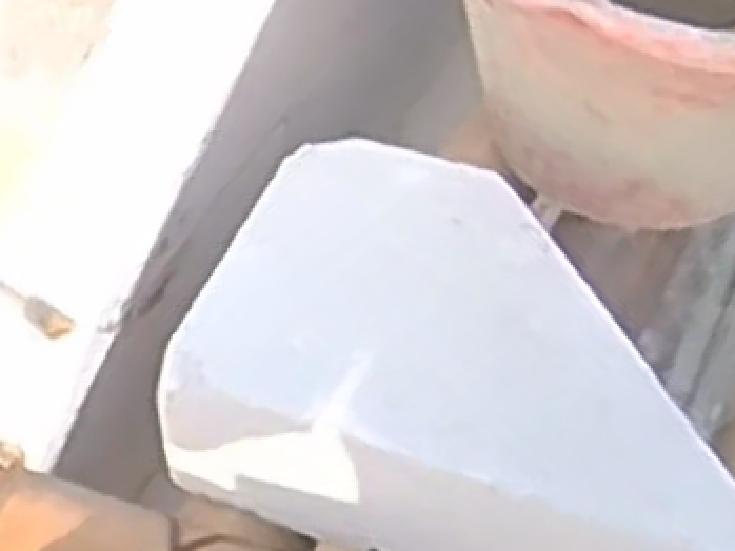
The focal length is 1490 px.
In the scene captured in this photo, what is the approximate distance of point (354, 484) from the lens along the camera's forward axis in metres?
0.752

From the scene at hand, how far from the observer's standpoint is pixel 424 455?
72.0cm

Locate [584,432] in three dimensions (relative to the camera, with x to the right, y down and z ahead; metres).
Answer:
(0.100, 0.072, 0.718)

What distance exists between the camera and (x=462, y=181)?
2.716 ft

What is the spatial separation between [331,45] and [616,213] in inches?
9.80

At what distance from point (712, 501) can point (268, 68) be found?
431 millimetres

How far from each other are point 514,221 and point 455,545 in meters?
0.174

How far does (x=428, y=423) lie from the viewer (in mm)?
730

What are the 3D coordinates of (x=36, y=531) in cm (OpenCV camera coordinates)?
(-16.9, 13.1, 76.7)

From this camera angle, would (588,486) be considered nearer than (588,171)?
Yes

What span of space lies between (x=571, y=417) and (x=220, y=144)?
331 millimetres

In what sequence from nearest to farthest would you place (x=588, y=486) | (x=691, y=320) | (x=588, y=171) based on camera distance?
(x=588, y=486)
(x=588, y=171)
(x=691, y=320)

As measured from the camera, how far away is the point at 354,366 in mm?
751

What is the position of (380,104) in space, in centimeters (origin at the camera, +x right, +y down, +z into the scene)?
(1.0, -13.8, 120.2)

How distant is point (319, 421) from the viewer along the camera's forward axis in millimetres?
730

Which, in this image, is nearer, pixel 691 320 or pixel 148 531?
pixel 148 531

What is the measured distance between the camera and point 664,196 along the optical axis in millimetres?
915

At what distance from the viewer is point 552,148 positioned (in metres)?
0.908

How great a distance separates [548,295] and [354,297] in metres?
0.098

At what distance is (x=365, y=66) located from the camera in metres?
1.140

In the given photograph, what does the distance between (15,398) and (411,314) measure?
0.277 meters

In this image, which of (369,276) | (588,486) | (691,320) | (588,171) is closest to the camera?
(588,486)

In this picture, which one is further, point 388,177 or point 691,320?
point 691,320
